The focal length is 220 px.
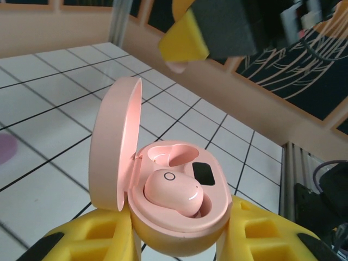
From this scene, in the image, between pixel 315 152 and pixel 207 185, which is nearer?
pixel 207 185

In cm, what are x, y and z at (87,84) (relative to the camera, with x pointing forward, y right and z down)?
(53.5, -21.4, -11.6)

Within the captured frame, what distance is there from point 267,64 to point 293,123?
0.675ft

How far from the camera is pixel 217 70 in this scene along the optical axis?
0.721 m

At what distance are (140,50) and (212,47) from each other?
2.358 ft

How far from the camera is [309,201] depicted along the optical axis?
0.457 metres

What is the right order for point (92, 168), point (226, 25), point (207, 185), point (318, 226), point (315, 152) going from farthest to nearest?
point (315, 152), point (318, 226), point (226, 25), point (207, 185), point (92, 168)

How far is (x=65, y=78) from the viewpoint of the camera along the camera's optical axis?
0.524 meters

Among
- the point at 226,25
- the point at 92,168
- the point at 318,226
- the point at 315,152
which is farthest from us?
the point at 315,152

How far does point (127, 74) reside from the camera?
2.138 ft

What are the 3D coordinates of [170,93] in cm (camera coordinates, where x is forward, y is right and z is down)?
(66.0, -0.9, -11.6)

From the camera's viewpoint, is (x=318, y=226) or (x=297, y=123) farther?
(x=297, y=123)

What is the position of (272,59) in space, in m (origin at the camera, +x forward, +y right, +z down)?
(0.640, 0.297, -0.216)

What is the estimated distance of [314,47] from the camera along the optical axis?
58.5 cm

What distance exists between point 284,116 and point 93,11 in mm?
692

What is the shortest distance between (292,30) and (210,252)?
1.044 feet

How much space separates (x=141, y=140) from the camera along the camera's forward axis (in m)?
0.457

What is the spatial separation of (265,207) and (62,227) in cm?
46.4

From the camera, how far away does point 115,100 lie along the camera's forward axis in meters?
0.069

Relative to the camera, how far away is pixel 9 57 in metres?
0.514

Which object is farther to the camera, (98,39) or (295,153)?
(98,39)

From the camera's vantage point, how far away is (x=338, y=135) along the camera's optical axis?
0.651 metres

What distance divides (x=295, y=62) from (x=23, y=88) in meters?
0.698
